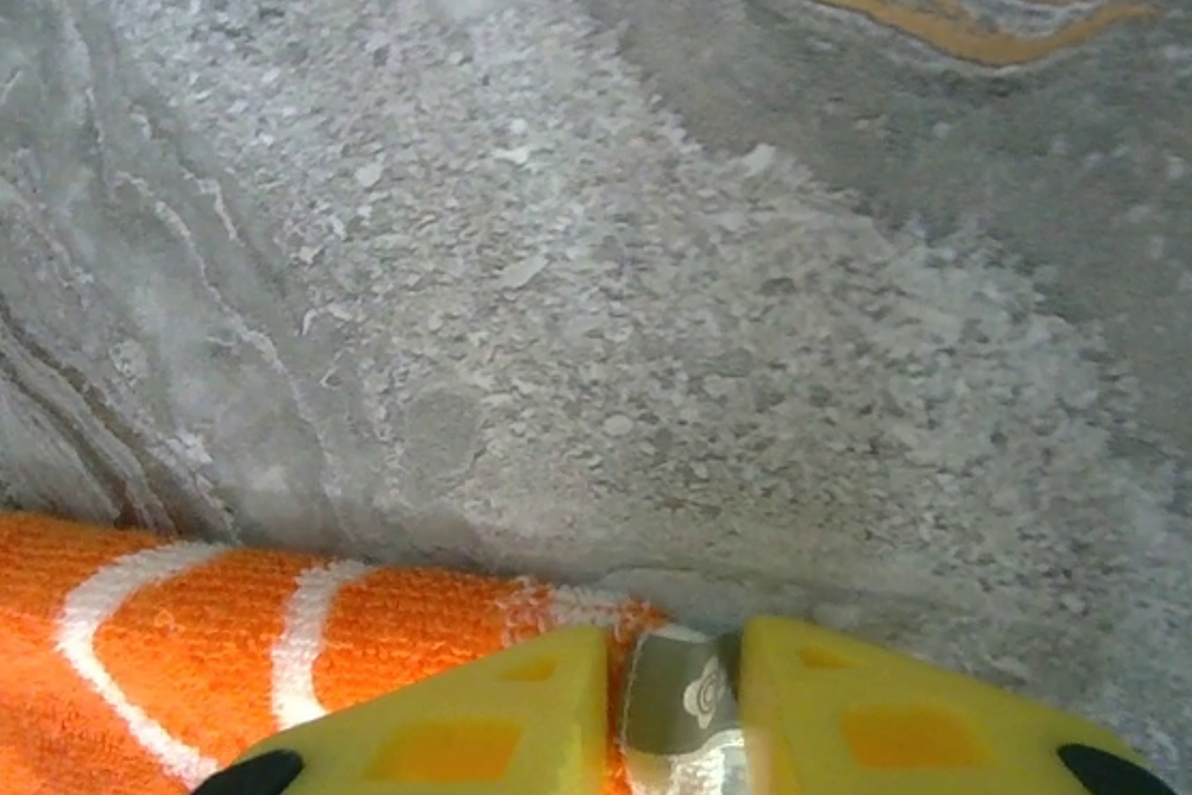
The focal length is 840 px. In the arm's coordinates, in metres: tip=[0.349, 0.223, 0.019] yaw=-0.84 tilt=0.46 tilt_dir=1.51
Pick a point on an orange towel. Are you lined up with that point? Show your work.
Orange towel: pixel (144, 654)
Where the gripper would land: (679, 660)
Offset right in the image ≈ -0.068 m
Offset up in the image ≈ -0.004 m
Image right, in the arm's axes = (cos(yaw), sin(yaw)) = (cos(-0.84), sin(-0.84)) = (0.667, -0.745)
Image up, in the arm's axes = (-sin(yaw), cos(yaw)) = (0.745, 0.667)
Move = offset right × image right + offset up × image up = -0.068 × (0.667, -0.745) + (-0.004) × (0.745, 0.667) = (-0.048, 0.048) m
New position = tip + move = (0.349, 0.223) + (-0.048, 0.048) = (0.301, 0.271) m
Length of the move = √((-0.048)² + 0.048²) = 0.068 m
Lined up (within 0.02 m)? 0.068 ≥ 0.02, so no
